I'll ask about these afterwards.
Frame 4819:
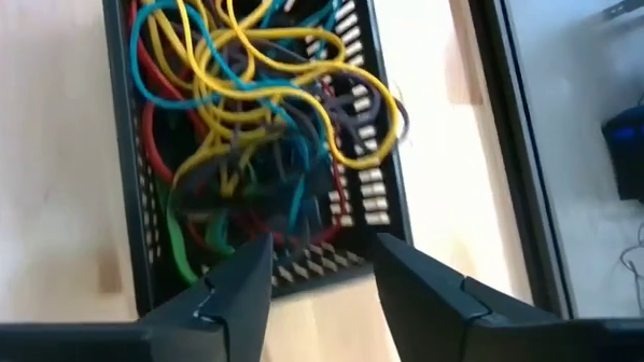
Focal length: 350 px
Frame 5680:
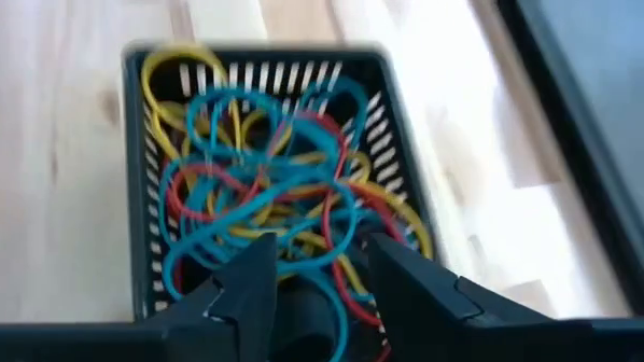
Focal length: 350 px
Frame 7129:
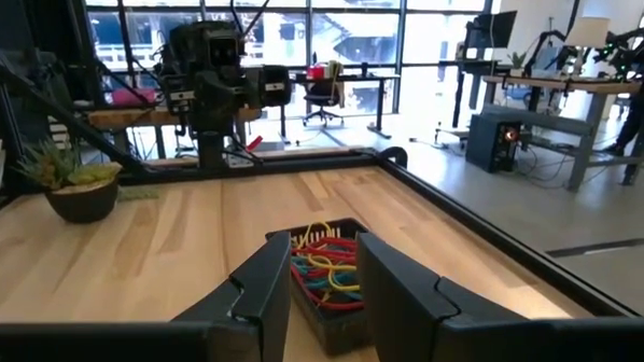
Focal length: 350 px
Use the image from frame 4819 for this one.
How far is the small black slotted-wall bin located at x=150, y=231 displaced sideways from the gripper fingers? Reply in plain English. The arm's lateral step to align the jaws with the small black slotted-wall bin located at x=150, y=231 is 6.0 centimeters left.
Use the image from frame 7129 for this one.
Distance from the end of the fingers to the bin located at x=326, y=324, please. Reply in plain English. The straight-line distance between the gripper tips and the bin located at x=326, y=324 is 19.1 centimeters.
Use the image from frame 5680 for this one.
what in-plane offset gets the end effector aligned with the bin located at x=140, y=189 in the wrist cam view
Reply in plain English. Aligning the claw with the bin located at x=140, y=189 in the tool frame takes 6.5 centimeters left and 1.4 centimeters up.
